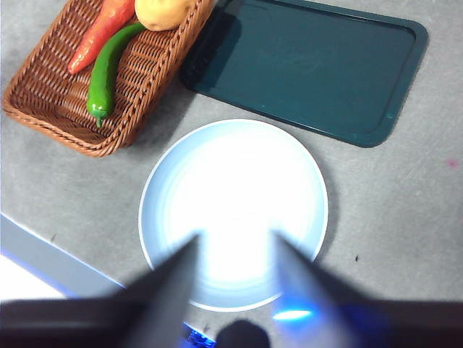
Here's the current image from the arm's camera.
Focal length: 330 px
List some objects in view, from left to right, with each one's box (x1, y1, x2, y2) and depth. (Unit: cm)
1. brown wicker basket: [3, 0, 213, 157], 43.7 cm
2. orange carrot: [67, 0, 135, 74], 43.2 cm
3. green chili pepper: [87, 22, 145, 128], 39.6 cm
4. white round plate: [139, 120, 328, 311], 36.7 cm
5. dark green tray: [180, 0, 428, 147], 37.4 cm

